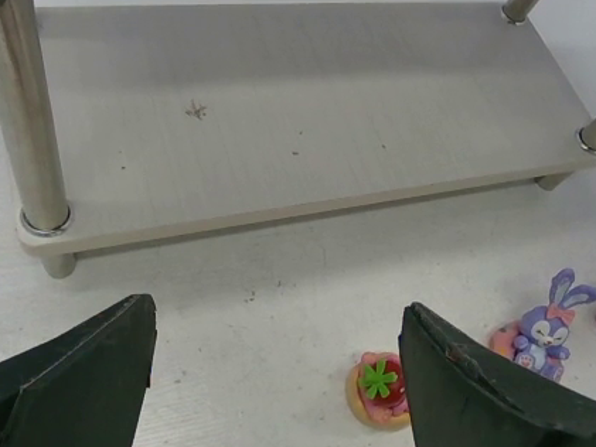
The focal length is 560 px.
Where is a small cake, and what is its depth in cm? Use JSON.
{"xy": [374, 389], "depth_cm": 36.0}
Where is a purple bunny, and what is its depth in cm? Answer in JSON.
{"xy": [544, 326], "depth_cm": 42.1}
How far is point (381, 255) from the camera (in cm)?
46.7
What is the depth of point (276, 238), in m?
0.45
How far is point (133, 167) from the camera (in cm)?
36.9
